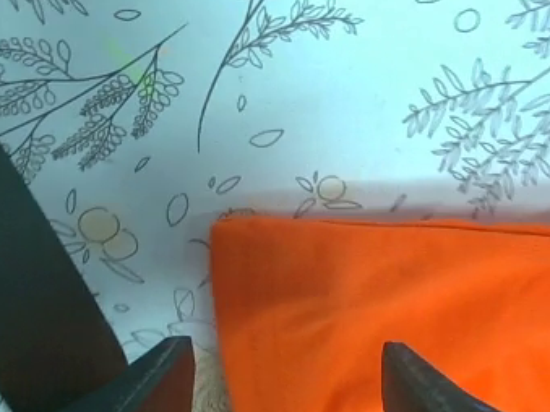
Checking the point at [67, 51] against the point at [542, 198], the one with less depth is the point at [67, 51].
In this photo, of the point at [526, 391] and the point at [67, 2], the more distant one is the point at [526, 391].
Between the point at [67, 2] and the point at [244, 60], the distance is 1.7in.
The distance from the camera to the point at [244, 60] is 6.4in.
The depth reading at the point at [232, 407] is 7.9in.
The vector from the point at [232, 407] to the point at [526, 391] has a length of 3.9in.
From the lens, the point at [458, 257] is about 7.3in away.
